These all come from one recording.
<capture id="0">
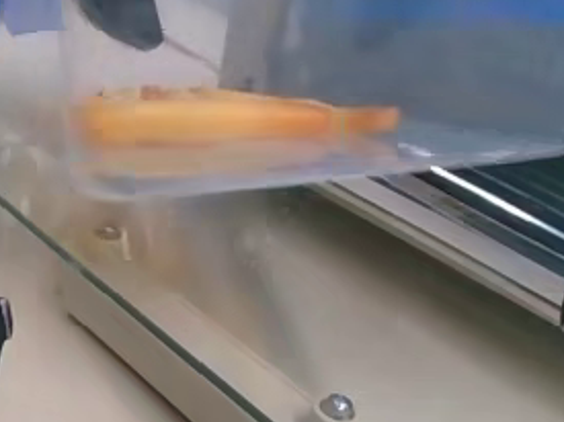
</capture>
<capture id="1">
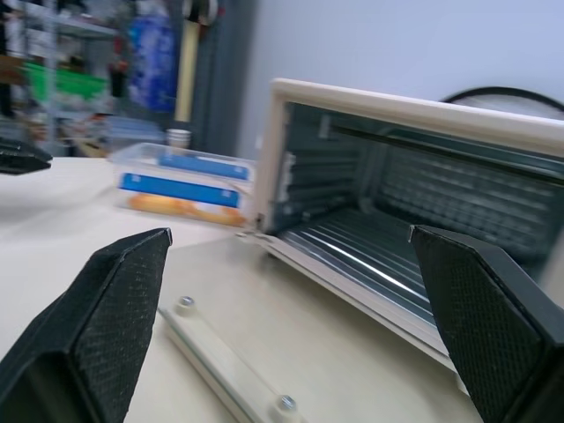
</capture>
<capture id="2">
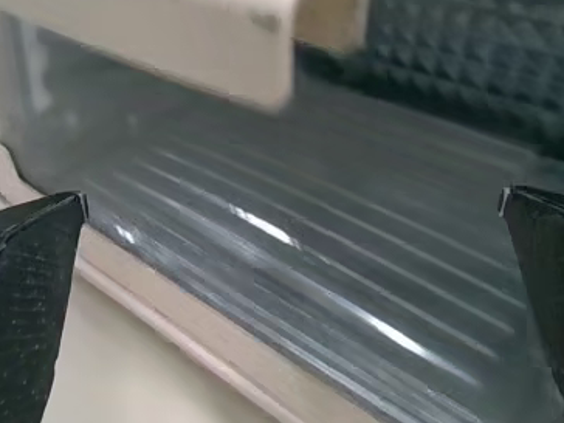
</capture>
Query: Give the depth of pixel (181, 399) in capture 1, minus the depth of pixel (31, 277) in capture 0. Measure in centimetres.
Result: -8.7 cm.
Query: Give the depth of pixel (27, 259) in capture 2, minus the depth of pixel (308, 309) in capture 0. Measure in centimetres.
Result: -22.1 cm.
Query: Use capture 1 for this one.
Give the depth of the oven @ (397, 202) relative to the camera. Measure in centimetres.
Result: 48.4 cm.
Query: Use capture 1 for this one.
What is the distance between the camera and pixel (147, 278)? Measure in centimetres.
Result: 8.3 cm.
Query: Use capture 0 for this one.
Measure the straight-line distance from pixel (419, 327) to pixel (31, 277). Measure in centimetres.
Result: 14.4 cm.
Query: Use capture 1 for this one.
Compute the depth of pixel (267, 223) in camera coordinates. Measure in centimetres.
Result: 36.5 cm.
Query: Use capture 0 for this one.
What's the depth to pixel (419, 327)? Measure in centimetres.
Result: 30.1 cm.
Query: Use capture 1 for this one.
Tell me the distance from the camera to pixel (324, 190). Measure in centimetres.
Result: 42.2 cm.
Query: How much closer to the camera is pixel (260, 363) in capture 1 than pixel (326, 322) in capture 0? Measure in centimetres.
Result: 5.9 cm.
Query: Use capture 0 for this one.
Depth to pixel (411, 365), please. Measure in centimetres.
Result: 27.7 cm.
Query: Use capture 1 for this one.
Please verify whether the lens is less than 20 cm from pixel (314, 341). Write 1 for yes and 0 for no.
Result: 0
